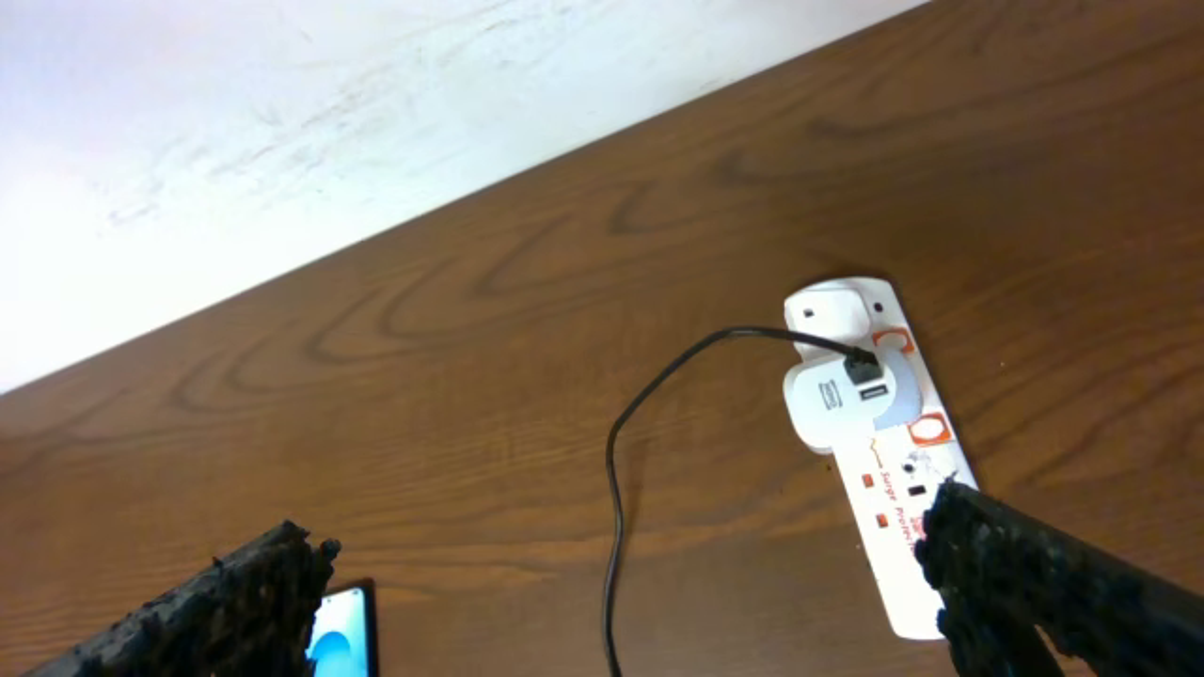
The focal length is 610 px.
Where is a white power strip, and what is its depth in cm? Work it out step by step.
Pixel: (875, 422)
Endpoints: (842, 476), (951, 429)
Span in the image = sqrt((951 - 842)^2 + (476 - 429)^2) = 119 px
Actual span: about 6.5 cm
Distance = focal length * actual span / span in the image = 610 * 6.5 / 119 = 33.3 cm
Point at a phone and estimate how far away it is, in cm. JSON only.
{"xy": [335, 623], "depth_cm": 47.1}
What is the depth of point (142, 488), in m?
0.634
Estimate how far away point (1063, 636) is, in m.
0.064
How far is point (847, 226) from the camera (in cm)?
42.3
